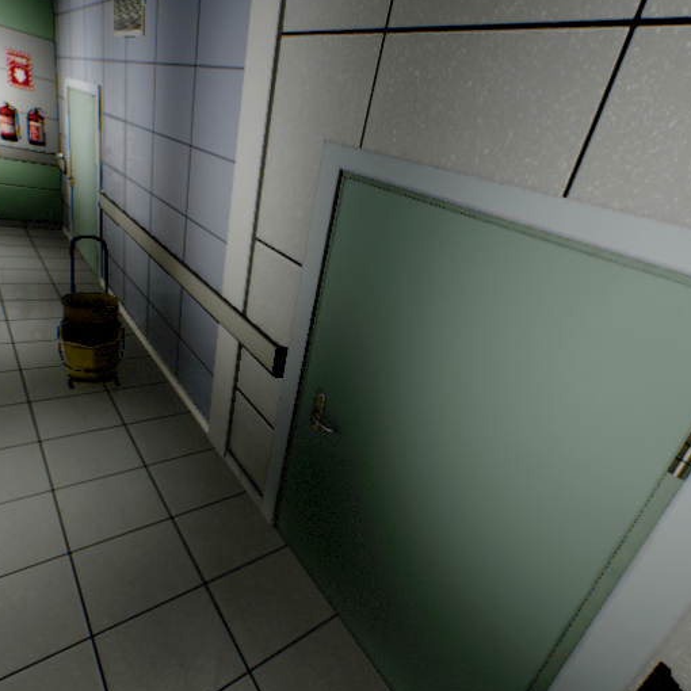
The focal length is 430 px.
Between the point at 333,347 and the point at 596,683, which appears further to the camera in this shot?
the point at 333,347

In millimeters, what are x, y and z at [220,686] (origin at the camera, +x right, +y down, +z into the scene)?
(-530, 1462, 1885)

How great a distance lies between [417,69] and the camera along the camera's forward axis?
5.02 feet

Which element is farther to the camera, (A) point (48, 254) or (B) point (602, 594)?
(A) point (48, 254)

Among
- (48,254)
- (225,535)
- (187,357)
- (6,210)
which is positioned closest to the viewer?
(225,535)

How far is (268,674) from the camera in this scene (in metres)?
1.96

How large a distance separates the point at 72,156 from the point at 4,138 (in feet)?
3.23

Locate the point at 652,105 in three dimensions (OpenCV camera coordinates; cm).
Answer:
(74, -58, 100)

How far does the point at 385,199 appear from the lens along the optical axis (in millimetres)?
1699

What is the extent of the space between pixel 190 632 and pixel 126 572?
48 centimetres

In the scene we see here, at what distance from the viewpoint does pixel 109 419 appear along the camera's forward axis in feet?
10.9

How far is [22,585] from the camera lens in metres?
2.13

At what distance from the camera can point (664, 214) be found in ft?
3.27

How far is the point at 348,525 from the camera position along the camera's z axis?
2094 mm

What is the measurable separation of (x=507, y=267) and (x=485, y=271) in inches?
3.1

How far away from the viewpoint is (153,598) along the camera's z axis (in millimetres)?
2182

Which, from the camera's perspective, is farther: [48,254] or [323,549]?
[48,254]

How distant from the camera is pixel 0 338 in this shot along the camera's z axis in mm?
4047

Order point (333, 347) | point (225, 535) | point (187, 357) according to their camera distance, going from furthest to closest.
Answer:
point (187, 357), point (225, 535), point (333, 347)

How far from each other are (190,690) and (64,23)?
739 centimetres

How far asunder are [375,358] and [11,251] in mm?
6258

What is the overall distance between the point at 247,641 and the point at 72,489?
1.42 meters

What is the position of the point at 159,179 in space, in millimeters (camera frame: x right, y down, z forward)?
(-1514, -1361, 3687)
